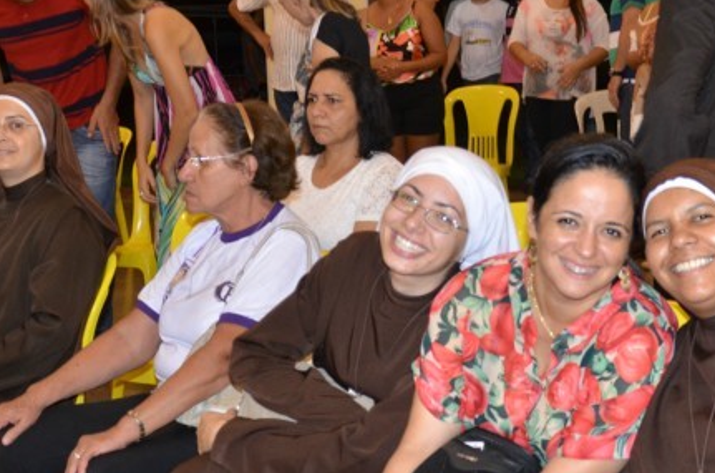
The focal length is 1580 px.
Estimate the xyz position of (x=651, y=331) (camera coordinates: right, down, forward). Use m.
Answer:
(0.49, 0.16, 2.64)

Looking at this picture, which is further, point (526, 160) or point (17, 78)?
point (526, 160)

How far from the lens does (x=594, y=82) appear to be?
29.8 ft

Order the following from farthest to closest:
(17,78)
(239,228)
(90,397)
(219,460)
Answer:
(17,78) > (90,397) > (239,228) > (219,460)

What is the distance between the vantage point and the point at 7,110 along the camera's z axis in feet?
13.0

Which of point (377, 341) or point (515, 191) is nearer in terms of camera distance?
point (377, 341)

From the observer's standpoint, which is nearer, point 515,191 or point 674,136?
point 674,136

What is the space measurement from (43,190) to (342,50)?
199 cm

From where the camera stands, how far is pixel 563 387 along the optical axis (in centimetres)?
265

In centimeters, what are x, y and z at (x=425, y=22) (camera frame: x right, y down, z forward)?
(35, -110, 816)

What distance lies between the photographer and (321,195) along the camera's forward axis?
4.41 m

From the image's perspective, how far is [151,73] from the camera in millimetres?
5476

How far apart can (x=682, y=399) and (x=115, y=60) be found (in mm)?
4036

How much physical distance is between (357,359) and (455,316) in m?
0.36

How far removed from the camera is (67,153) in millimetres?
4040

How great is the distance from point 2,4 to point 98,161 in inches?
32.6

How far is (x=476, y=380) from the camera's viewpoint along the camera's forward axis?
109 inches

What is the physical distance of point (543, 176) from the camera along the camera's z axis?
9.01 ft

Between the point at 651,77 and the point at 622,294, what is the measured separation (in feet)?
2.94

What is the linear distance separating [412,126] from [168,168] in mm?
3088

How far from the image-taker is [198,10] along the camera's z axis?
1271 cm

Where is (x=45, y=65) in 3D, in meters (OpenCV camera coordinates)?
(-1.24, -0.68, 6.32)

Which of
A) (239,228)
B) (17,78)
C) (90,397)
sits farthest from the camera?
(17,78)
